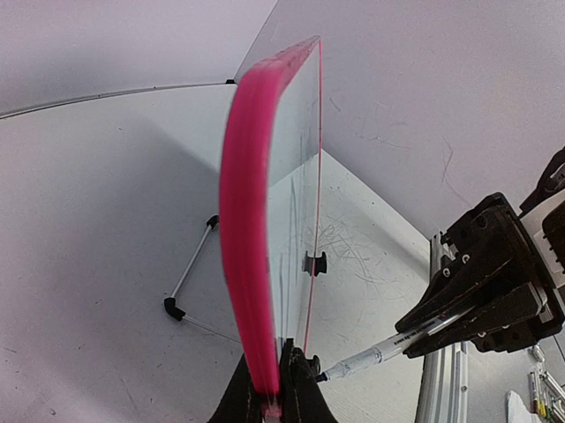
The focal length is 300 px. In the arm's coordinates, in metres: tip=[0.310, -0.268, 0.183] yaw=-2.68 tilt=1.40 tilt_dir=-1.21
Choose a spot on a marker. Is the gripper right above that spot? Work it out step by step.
Marker: pixel (393, 345)
Spot straight below the gripper: below the image
Error right in the image ≈ 0.066 m
Error up in the image ≈ 0.018 m
Image right, in the arm's axes = (cos(yaw), sin(yaw)) = (cos(-2.68), sin(-2.68)) = (-0.895, -0.445)
Image up, in the arm's axes = (-sin(yaw), cos(yaw)) = (0.445, -0.895)
Move = error right × image right + error up × image up = 0.066 × (-0.895, -0.445) + 0.018 × (0.445, -0.895) = (-0.051, -0.045) m
New position = tip + move = (0.310, -0.268) + (-0.051, -0.045) = (0.259, -0.313) m
Length of the move = √((-0.051)² + (-0.045)²) = 0.068 m
Lined up (within 0.02 m)? 0.068 ≥ 0.02, so no
